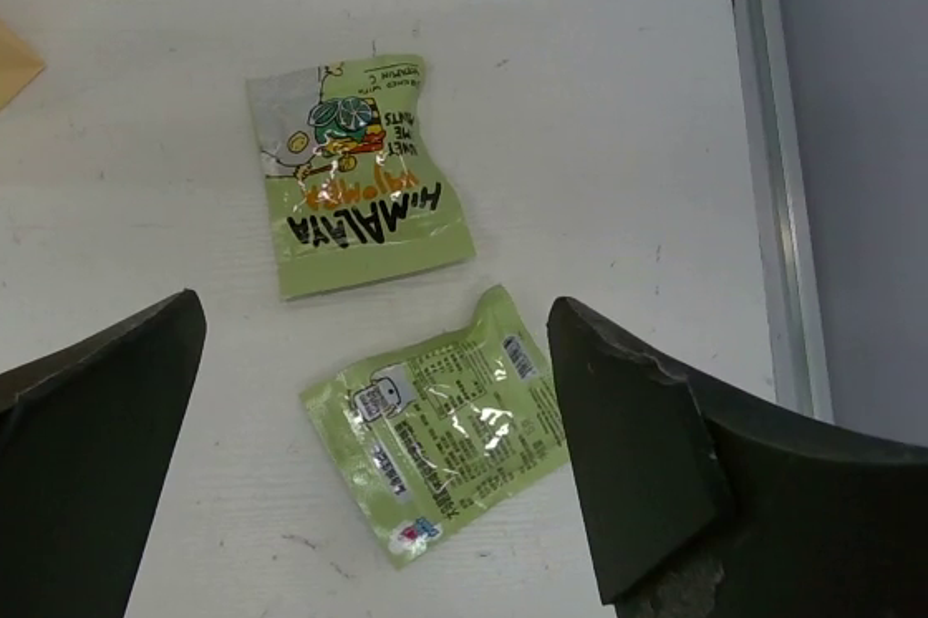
Prompt: Robot, is the green-and-white snack packet at <439, 428> under 10 in from your finger tips?
Response: Yes.

